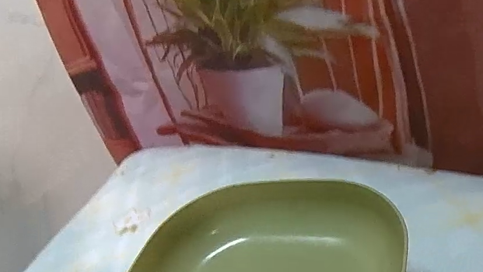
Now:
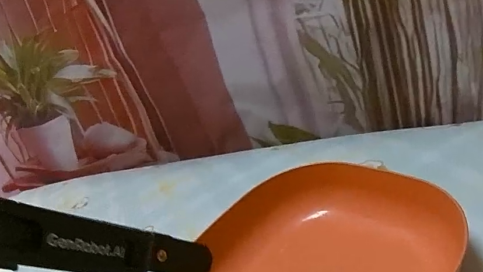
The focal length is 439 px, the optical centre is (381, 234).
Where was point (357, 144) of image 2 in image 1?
out of view
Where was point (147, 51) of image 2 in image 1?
[438, 18]
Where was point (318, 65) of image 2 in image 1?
out of view
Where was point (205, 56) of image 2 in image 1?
out of view
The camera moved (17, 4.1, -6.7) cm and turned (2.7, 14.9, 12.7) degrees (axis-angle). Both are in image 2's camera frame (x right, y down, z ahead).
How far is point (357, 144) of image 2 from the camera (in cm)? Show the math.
Match in image 1: out of view, so can't triangulate
Estimated depth ≈ 33.8 cm
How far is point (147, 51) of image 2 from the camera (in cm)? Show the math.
Match in image 1: (438, 18)
Lens distortion: too large to triangulate
Estimated depth ≈ 37.8 cm
